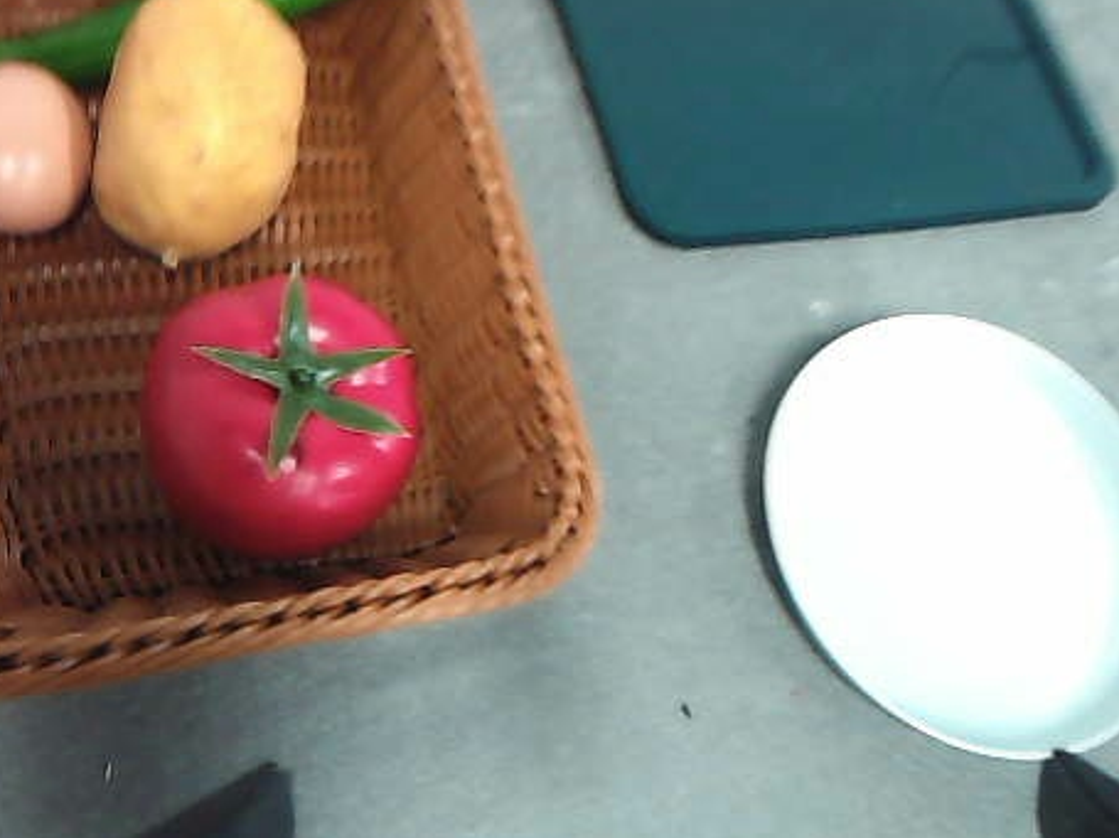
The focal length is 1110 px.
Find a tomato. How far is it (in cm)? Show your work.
Pixel: (284, 431)
Edges: (248, 285), (317, 552)
Span in the image = √((317 - 248)² + (552 - 285)²) = 276 px
Actual span ≈ 7.7 cm
Distance = focal length × actual span / span in the image = 1110 × 7.7 / 276 = 31.0 cm
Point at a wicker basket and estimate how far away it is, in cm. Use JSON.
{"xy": [30, 561], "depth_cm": 33.5}
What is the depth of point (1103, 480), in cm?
48.7
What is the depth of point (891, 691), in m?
0.416
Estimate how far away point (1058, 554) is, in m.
0.469
